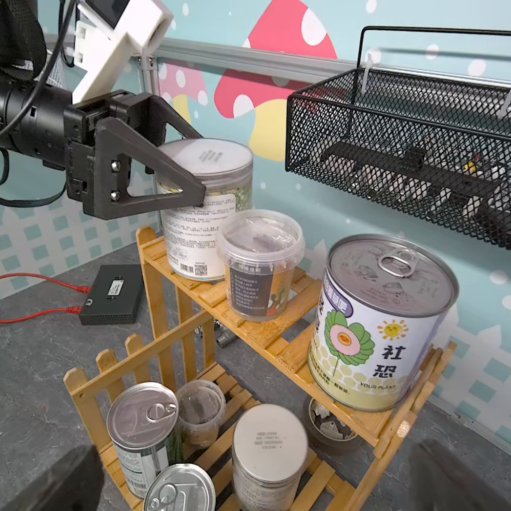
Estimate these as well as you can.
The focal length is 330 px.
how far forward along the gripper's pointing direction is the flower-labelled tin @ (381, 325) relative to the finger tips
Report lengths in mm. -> Roughly 87 mm.
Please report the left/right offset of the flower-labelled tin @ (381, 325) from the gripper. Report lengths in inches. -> That's 2.7 in right.
